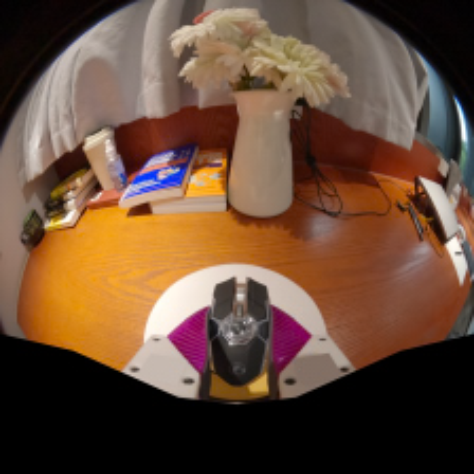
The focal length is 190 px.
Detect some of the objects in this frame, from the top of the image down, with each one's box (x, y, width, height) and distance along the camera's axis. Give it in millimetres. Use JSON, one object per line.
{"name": "white vase", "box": [229, 89, 65, 129], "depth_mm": 294}
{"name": "black cable", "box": [292, 104, 99, 114], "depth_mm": 410}
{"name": "clear plastic bottle", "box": [106, 140, 21, 50], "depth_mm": 324}
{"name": "blue book", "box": [118, 144, 81, 63], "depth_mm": 345}
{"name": "orange book", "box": [150, 148, 79, 66], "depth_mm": 331}

